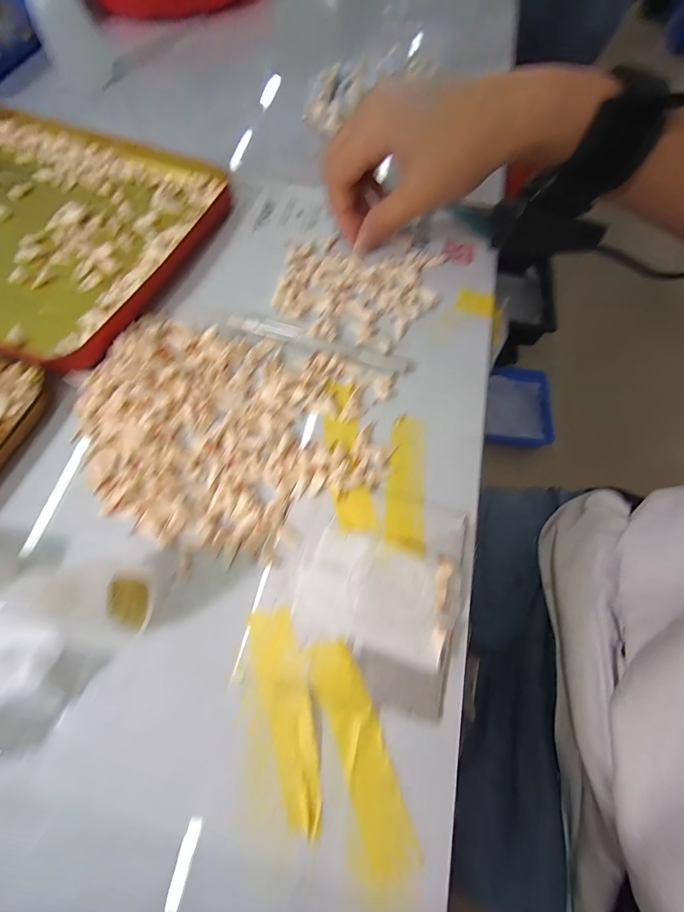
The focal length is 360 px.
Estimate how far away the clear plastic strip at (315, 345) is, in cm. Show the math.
Opposite edges: (226, 318), (413, 368)
Physical size ≈ 12.2 cm
Apparent size = sqrt((413 - 226)^2 + (368 - 318)^2) = 194 px
Depth = focal length * physical size / apparent size = 360 * 12.2 / 194 = 22.6 cm
